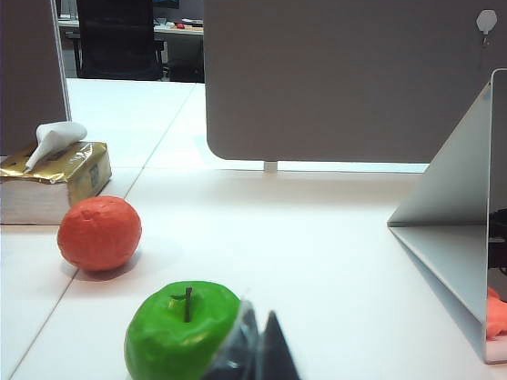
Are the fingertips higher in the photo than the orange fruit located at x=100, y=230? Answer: No.
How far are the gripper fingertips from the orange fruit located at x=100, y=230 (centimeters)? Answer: Approx. 33.6 cm.
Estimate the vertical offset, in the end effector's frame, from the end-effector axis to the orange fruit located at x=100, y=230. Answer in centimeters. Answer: Down by 16.0 cm.
